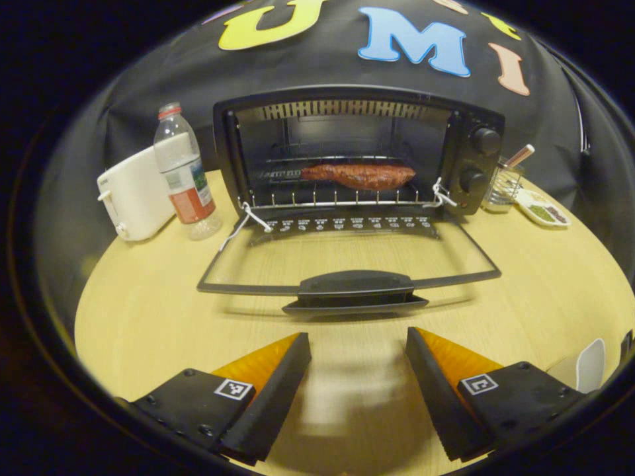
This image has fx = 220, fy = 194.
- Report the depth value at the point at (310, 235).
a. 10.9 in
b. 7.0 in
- a. 10.9 in
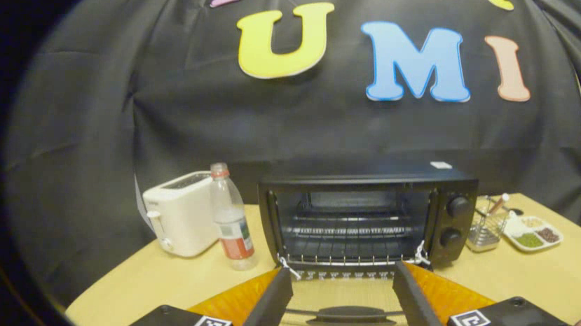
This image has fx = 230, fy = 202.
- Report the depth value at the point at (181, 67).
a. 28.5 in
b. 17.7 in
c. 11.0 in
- a. 28.5 in
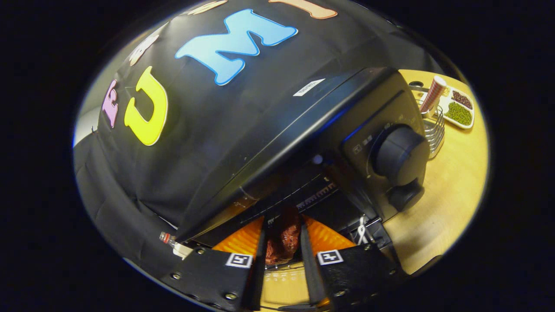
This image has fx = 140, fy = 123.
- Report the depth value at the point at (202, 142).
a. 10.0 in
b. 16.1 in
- b. 16.1 in
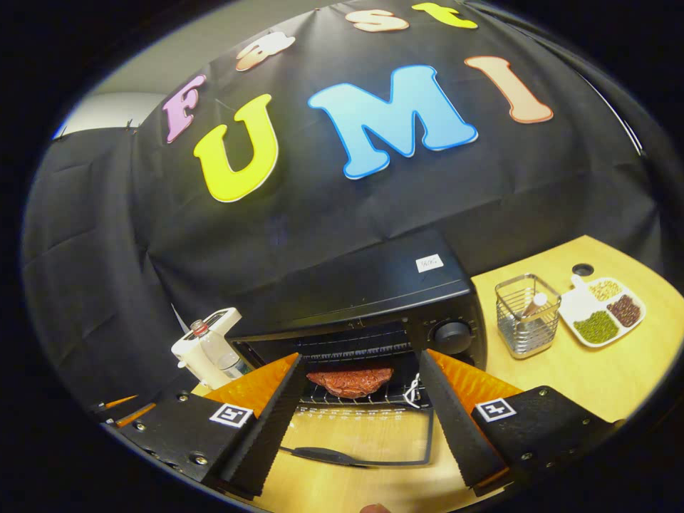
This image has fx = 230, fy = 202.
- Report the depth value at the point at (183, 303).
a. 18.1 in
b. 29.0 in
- b. 29.0 in
